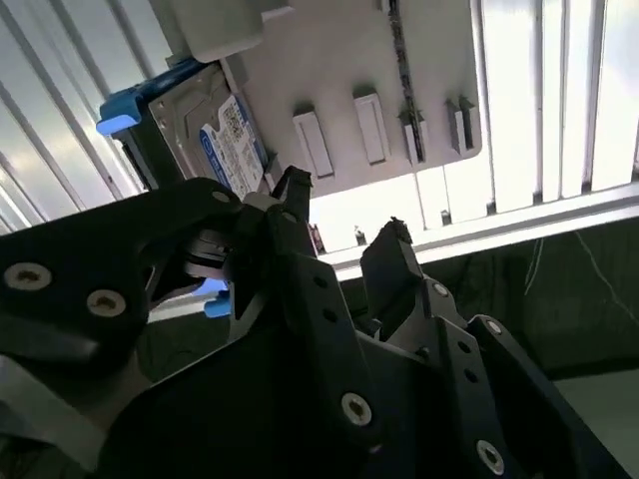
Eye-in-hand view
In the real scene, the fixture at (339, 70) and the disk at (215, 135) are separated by 4.7 inches, point to point.
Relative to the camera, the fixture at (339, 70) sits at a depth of 11.2 inches.
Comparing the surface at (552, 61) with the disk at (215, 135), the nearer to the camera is the disk at (215, 135).
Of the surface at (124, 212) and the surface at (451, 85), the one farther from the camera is the surface at (451, 85).
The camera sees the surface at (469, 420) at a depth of 2.8 inches.
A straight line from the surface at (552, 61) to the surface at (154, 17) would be 11.3 inches long.
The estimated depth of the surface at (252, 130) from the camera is 11.5 inches.
